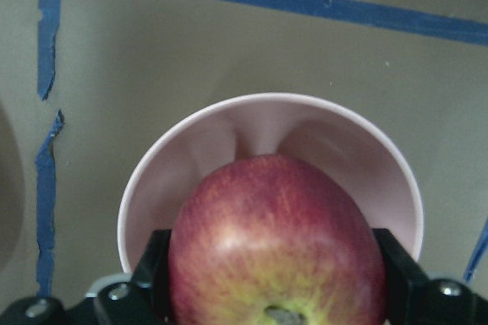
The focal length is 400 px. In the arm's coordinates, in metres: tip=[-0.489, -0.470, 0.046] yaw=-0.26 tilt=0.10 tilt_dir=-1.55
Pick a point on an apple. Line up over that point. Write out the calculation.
Apple: at (276, 269)
Going straight down, the gripper lands at: (269, 248)
Gap right in the picture ≈ -0.002 m
Gap up in the picture ≈ 0.021 m, after correcting for the viewing angle (in raw pixels, the point is below the landing spot)
Picture right, in the arm's axes = (cos(yaw), sin(yaw)) = (cos(-0.26), sin(-0.26)) = (0.966, -0.257)
Picture up, in the arm's axes = (-sin(yaw), cos(yaw)) = (0.257, 0.966)
Move = gap right × picture right + gap up × picture up = -0.002 × (0.966, -0.257) + 0.021 × (0.257, 0.966) = (0.003, 0.021) m
Goal = tip + move = (-0.489, -0.470) + (0.003, 0.021) = (-0.486, -0.449) m
Distance to move = √(0.003² + 0.021²) = 0.021 m
Already lined up (within 0.02 m)? 0.021 ≥ 0.02, so no
